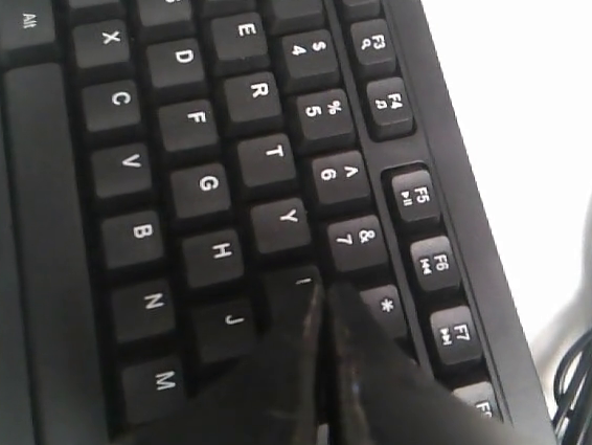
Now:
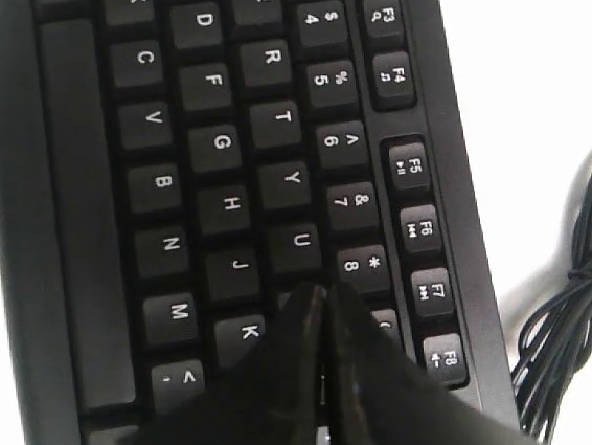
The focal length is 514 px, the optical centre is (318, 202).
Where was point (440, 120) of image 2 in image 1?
[443, 146]
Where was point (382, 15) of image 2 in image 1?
[372, 42]
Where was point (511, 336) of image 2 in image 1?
[546, 382]
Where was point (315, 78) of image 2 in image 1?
[306, 109]
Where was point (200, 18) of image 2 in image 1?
[179, 55]
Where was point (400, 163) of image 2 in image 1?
[405, 194]
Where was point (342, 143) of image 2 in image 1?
[341, 176]
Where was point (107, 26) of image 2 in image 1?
[78, 69]
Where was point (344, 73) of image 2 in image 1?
[337, 103]
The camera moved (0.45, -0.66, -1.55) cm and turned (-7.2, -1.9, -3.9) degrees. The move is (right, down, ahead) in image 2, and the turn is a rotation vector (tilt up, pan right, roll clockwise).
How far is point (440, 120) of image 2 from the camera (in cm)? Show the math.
Match in image 1: (443, 146)
Lens distortion: small
Without the rotation = (443, 146) rotated by (7.2, 1.9, 3.9) degrees = (470, 88)
Parallax in y = 88 - 120 = -32 px
Pixels from centre = 88 - 202 = -114 px
Depth = (focal length × move down - pixels from centre × move ahead) / parallax = (514 × (-0.66) - (-114) × (-1.55)) / (-32) = (-339.24 - 176.7) / (-32) = -515.94 / (-32) = 16.1 cm
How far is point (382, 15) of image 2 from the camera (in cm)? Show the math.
Match in image 1: (372, 42)
Lens distortion: small
Without the rotation = (372, 42) rotated by (7.2, 1.9, 3.9) degrees = (406, -28)
Parallax in y = -28 - 15 = -43 px
Pixels from centre = -28 - 202 = -230 px
Depth = (focal length × move down - pixels from centre × move ahead) / parallax = (514 × (-0.66) - (-230) × (-1.55)) / (-43) = (-339.24 - 356.5) / (-43) = -695.74 / (-43) = 16.2 cm
